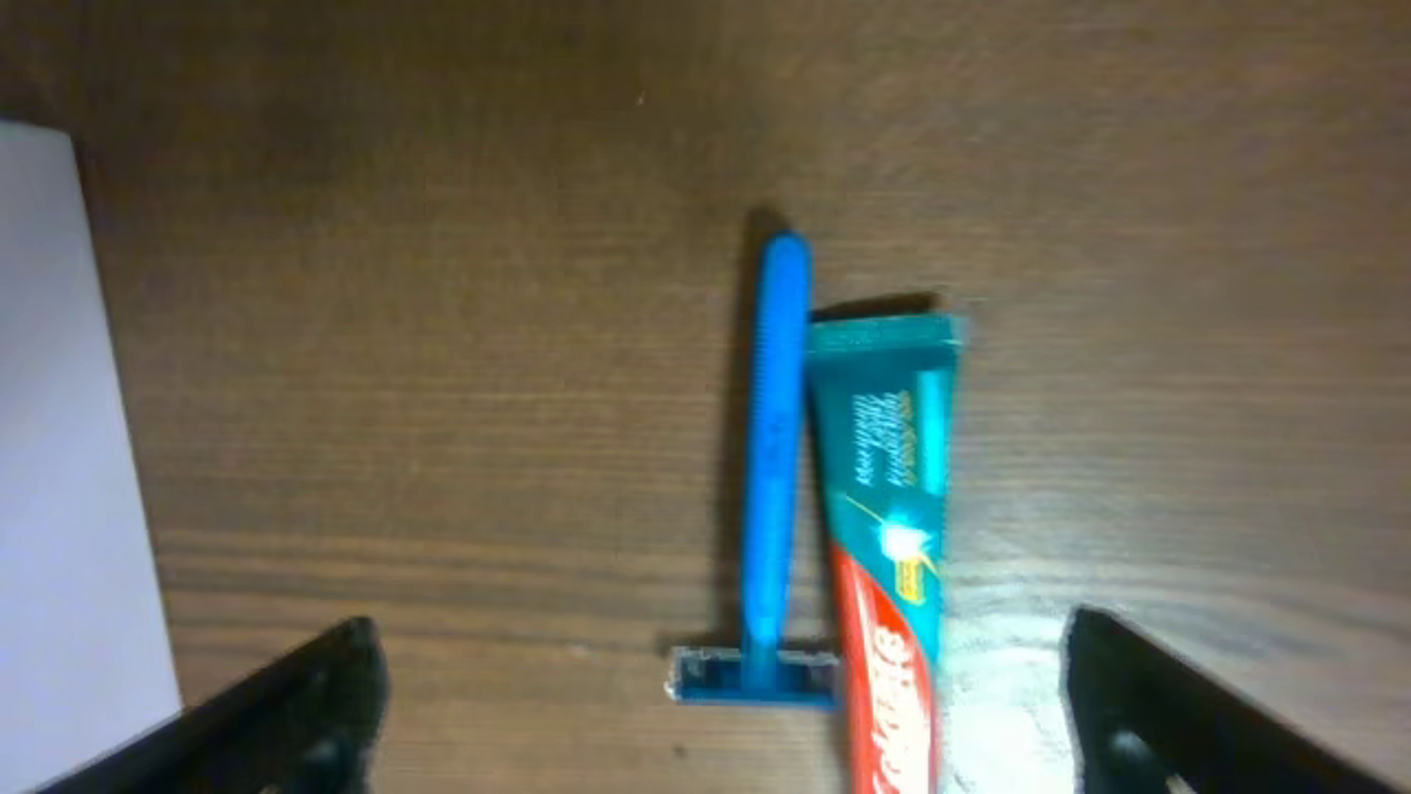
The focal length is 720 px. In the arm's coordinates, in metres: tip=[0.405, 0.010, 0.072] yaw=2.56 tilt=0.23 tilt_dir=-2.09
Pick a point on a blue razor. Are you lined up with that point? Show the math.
Blue razor: at (752, 676)
Going straight down, the gripper lands at: (705, 472)
Gap right in the image ≈ 0.012 m
Gap up in the image ≈ -0.049 m
Image right, in the arm's axes = (cos(yaw), sin(yaw)) = (cos(2.56), sin(2.56)) = (-0.836, 0.549)
Image up, in the arm's axes = (-sin(yaw), cos(yaw)) = (-0.549, -0.836)
Move = gap right · image right + gap up · image up = 0.012 · (-0.836, 0.549) + (-0.049) · (-0.549, -0.836) = (0.017, 0.048) m
Target = tip + move = (0.405, 0.010) + (0.017, 0.048) = (0.422, 0.058) m
Distance to move = √(0.017² + 0.048²) = 0.051 m
Lined up (within 0.02 m)? 0.051 ≥ 0.02, so no
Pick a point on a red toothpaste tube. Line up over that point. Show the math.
Red toothpaste tube: at (885, 360)
Going straight down, the gripper lands at: (705, 472)
Gap right in the image ≈ 0.039 m
Gap up in the image ≈ 0.029 m
Image right, in the arm's axes = (cos(yaw), sin(yaw)) = (cos(2.56), sin(2.56)) = (-0.836, 0.549)
Image up, in the arm's axes = (-sin(yaw), cos(yaw)) = (-0.549, -0.836)
Move = gap right · image right + gap up · image up = 0.039 · (-0.836, 0.549) + 0.029 · (-0.549, -0.836) = (-0.049, -0.003) m
Target = tip + move = (0.405, 0.010) + (-0.049, -0.003) = (0.356, 0.007) m
Distance to move = √((-0.049)² + (-0.003)²) = 0.049 m
Lined up already (within 0.02 m)? 0.049 ≥ 0.02, so no
